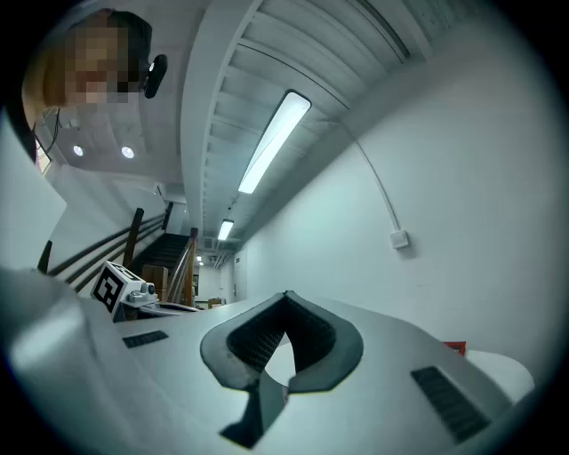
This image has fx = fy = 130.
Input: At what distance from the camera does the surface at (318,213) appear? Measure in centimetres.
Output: The depth is 121.1 cm.
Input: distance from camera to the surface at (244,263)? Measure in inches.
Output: Close to 107.1 in.
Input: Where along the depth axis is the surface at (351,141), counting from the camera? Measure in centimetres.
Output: 95.8 cm from the camera.
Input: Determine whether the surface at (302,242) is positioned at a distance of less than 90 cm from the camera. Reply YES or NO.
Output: NO
